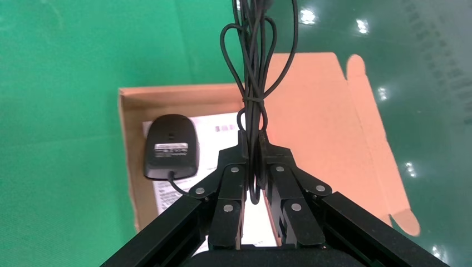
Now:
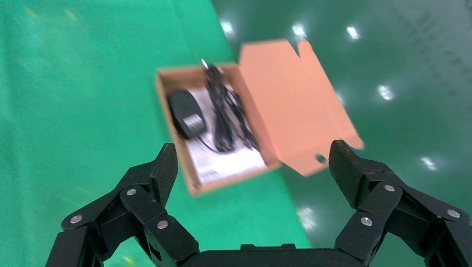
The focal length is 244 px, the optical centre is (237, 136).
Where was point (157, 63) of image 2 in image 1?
[127, 65]
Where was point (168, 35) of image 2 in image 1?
[152, 17]
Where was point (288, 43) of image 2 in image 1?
[334, 56]
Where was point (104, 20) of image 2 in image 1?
out of view
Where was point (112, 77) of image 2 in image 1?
[36, 86]
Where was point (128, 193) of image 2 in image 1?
on the gripper
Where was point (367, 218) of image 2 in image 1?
on the gripper
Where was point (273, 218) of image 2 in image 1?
out of view
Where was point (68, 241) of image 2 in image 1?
on the gripper
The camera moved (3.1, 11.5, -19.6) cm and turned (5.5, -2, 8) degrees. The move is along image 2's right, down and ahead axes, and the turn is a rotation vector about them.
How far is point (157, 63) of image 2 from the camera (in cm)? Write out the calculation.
Same point in image 1: (127, 65)
Lens distortion: small
Without the rotation = (127, 65) rotated by (-5.5, 2, -8) degrees = (132, 105)
Disparity in y = 105 − 63 = 42 px
Pixels from centre = 105 − 136 = -31 px
Depth = (focal length × move down − pixels from centre × move ahead) ÷ disparity = (244 × 11.5 − (-31) × (-19.6)) ÷ 42 = (2806 − 607.6) ÷ 42 = 2198.4 ÷ 42 = 52.3 cm
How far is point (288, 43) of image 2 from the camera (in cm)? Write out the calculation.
Same point in image 1: (334, 56)
Lens distortion: small
Without the rotation = (334, 56) rotated by (-5.5, 2, -8) degrees = (331, 67)
Disparity in x = 331 − 288 = 43 px
Pixels from centre = 331 − 237 = 94 px
Depth = (focal length × move right − pixels from centre × move ahead) ÷ disparity = (244 × 3.1 − 94 × (-19.6)) ÷ 43 = (756.4 − (-1842.4)) ÷ 43 = 2598.8 ÷ 43 = 60.4 cm
